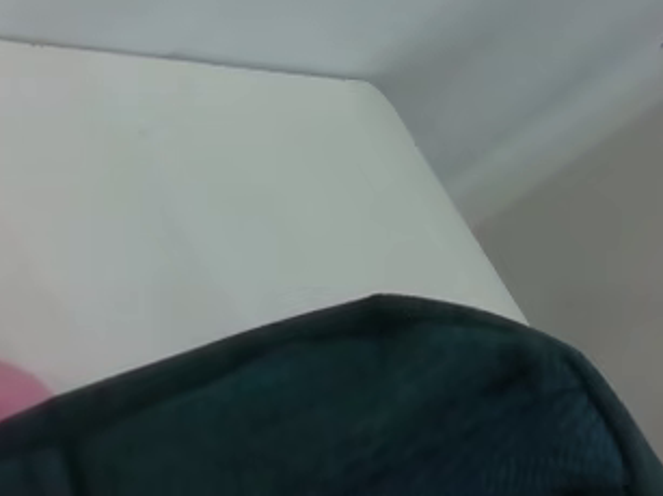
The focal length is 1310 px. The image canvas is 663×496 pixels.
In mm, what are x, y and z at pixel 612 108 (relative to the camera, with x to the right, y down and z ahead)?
(284, -141, 1328)

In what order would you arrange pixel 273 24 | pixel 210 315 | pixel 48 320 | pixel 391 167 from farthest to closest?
pixel 391 167
pixel 273 24
pixel 210 315
pixel 48 320

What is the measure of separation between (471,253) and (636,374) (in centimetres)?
60.6

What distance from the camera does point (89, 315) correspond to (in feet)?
1.711

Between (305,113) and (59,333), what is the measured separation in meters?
0.328

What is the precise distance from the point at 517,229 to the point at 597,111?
0.223 m

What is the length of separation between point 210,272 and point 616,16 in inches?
21.45

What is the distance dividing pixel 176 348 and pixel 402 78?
41.9 centimetres

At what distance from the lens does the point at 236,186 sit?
67.6 cm

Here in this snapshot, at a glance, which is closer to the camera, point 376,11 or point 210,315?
point 210,315

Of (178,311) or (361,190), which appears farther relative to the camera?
(361,190)

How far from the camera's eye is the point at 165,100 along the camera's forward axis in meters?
0.661

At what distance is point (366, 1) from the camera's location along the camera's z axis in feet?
2.430

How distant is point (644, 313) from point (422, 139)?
46.6 centimetres

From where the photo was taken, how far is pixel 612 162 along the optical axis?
1.439 metres

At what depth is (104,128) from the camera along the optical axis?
60.1 centimetres

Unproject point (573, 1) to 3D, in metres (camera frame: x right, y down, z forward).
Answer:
(0.174, -0.179, 0.943)

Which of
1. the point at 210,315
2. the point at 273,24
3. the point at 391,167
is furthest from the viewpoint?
the point at 391,167

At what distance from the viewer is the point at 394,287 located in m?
0.775

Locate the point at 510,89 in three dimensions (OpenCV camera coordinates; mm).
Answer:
(148, -131, 1081)

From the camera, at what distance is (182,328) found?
1.865 ft

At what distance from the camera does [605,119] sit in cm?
135.2

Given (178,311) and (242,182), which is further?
(242,182)
